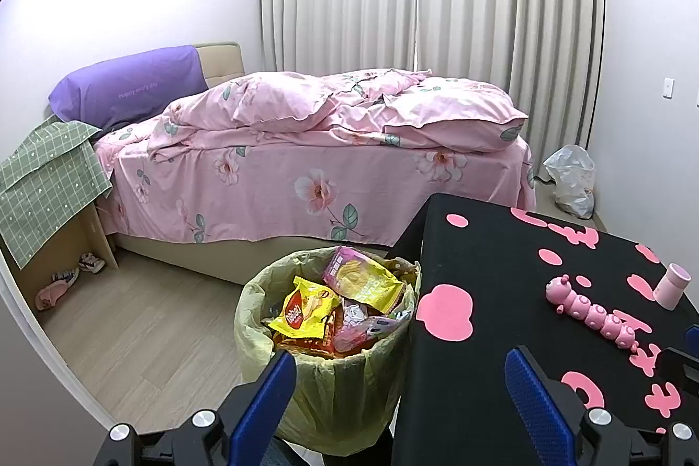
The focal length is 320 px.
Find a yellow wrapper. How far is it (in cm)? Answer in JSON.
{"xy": [304, 312], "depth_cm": 38.8}
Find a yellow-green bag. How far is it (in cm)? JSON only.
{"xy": [342, 404], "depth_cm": 32.4}
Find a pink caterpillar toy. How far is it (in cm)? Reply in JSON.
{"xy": [569, 303], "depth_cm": 35.7}
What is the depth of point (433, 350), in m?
0.302
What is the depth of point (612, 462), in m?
0.052
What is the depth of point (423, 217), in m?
0.663
